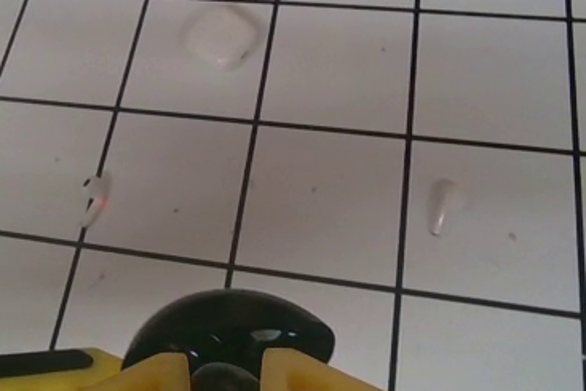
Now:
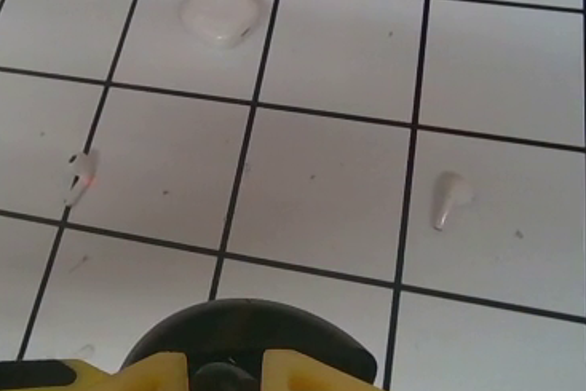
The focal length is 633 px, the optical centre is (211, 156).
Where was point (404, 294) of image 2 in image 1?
[405, 298]
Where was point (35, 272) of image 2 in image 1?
[56, 291]
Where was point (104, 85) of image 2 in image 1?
[113, 111]
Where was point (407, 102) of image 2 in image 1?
[401, 115]
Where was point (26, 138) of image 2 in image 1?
[42, 164]
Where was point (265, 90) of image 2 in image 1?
[266, 108]
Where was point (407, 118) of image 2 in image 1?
[402, 130]
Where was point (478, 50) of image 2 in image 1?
[467, 61]
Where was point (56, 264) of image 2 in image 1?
[75, 282]
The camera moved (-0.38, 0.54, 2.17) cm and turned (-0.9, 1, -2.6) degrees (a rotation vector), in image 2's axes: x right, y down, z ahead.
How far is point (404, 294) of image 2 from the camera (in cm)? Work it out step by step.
Same point in image 1: (405, 298)
Lens distortion: small
Without the rotation = (405, 298) rotated by (0.9, -1, 2.6) degrees = (386, 295)
Disparity in x = 386 - 404 = -18 px
Pixels from centre = 386 - 211 = 175 px
Depth = (focal length · move right - pixels from centre · move ahead) / disparity = (633 · (-0.38) - 175 · 2.17) / (-18) = (-240.54 - 379.75) / (-18) = -620.29 / (-18) = 34.5 cm
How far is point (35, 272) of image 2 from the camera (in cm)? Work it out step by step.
Same point in image 1: (56, 291)
Lens distortion: small
Without the rotation = (56, 291) rotated by (0.9, -1, 2.6) degrees = (39, 274)
Disparity in x = 39 - 35 = 4 px, too small to triangulate
Depth ≈ 37.5 cm
